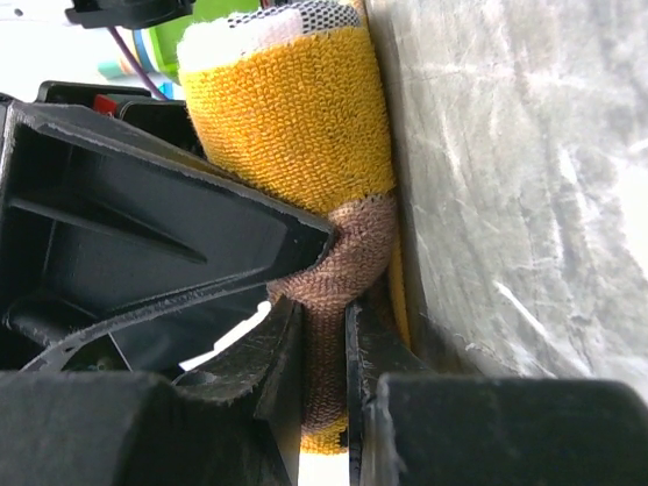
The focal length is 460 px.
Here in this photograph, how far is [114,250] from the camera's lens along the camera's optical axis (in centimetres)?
12.8

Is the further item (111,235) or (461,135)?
(111,235)

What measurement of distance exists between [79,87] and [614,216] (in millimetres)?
159

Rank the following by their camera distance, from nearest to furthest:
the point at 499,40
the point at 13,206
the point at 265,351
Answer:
the point at 499,40 < the point at 265,351 < the point at 13,206

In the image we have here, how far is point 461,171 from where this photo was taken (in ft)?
0.263

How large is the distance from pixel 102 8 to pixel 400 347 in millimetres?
359

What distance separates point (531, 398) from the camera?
0.105 feet

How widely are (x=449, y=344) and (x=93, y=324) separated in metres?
0.098

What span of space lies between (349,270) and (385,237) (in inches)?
0.52

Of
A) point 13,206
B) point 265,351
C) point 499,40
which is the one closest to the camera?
point 499,40

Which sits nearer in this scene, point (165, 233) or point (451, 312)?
point (451, 312)

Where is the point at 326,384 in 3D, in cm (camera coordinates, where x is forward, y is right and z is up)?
(12.7, 0.1, -3.9)

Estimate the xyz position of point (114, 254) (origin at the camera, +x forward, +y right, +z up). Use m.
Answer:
(0.129, -0.058, -0.003)

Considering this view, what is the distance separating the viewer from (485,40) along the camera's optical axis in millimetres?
62

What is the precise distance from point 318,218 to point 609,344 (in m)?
0.076

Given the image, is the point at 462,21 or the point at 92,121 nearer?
the point at 462,21

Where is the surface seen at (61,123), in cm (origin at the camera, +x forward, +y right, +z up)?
(10.8, -6.1, 2.8)

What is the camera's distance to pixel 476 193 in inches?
2.99

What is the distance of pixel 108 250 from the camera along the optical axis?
0.129m

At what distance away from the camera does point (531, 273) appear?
6.3 centimetres

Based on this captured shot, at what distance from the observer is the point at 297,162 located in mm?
111

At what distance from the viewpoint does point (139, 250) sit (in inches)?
4.97

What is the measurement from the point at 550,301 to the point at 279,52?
77mm
